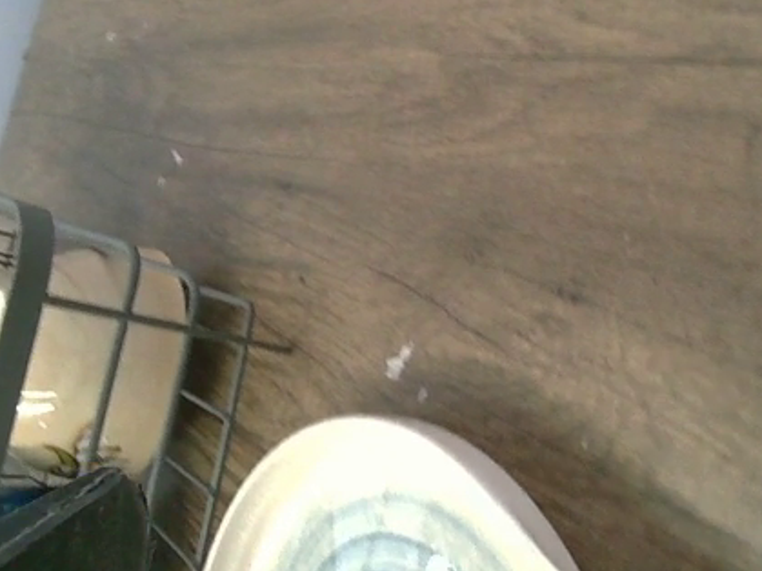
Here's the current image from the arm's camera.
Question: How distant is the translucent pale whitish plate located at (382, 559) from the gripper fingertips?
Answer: ~0.155 m.

